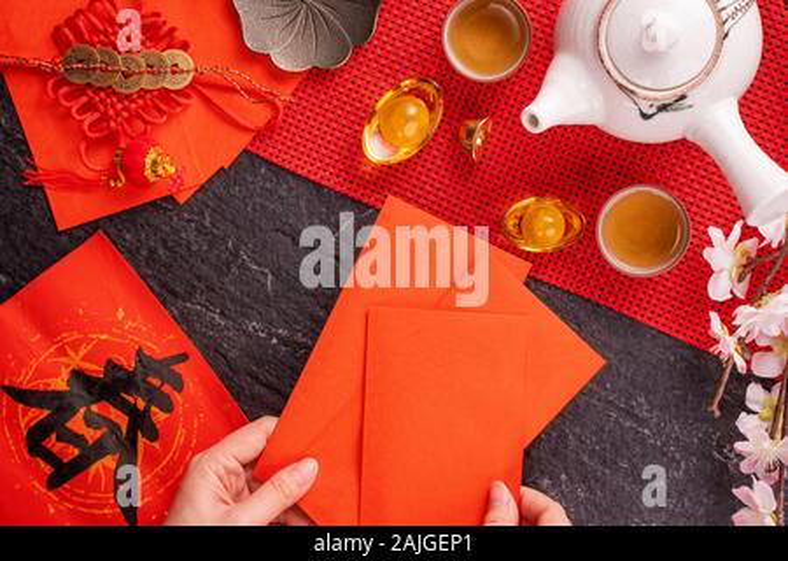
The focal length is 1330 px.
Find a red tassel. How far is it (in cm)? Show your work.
Location: (125, 172)
Edges: (25, 183), (181, 169)
Apparent span = sqrt((181 - 25)^2 + (183 - 169)^2) = 157 px
True span: about 8.9 cm
Depth = focal length * true span / apparent span = 1330 * 8.9 / 157 = 75.4 cm
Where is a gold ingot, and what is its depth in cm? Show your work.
Location: (380, 114)
Edges: (370, 160), (435, 83)
Apparent span = sqrt((435 - 370)^2 + (160 - 83)^2) = 101 px
True span: about 5.7 cm
Depth = focal length * true span / apparent span = 1330 * 5.7 / 101 = 75.1 cm
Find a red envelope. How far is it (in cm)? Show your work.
Location: (344, 379)
Edges: (302, 505), (424, 214)
Apparent span = sqrt((424 - 302)^2 + (505 - 214)^2) = 316 px
True span: about 18.0 cm
Depth = focal length * true span / apparent span = 1330 * 18.0 / 316 = 75.8 cm
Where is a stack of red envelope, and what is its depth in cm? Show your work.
Location: (424, 395)
Edges: (256, 475), (547, 311)
Apparent span = sqrt((547 - 256)^2 + (475 - 311)^2) = 334 px
True span: about 19.0 cm
Depth = focal length * true span / apparent span = 1330 * 19.0 / 334 = 75.7 cm
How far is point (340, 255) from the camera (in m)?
0.77
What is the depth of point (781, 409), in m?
0.73
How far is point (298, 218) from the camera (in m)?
0.77
